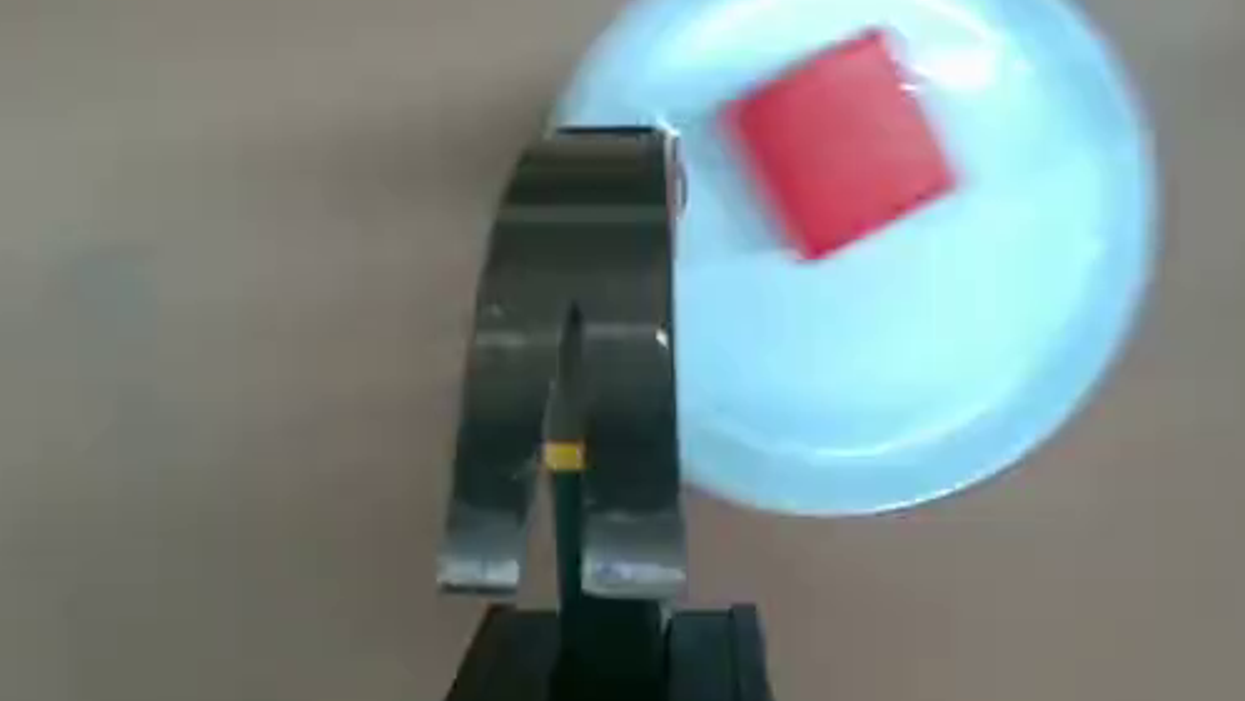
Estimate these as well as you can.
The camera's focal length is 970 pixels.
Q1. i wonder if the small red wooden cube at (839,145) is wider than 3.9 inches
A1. No

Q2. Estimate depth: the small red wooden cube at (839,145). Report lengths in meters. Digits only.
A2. 0.277

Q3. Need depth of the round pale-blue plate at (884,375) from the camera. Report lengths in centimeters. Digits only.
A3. 32.4

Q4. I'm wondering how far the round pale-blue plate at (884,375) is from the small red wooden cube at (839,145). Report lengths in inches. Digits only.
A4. 3.3

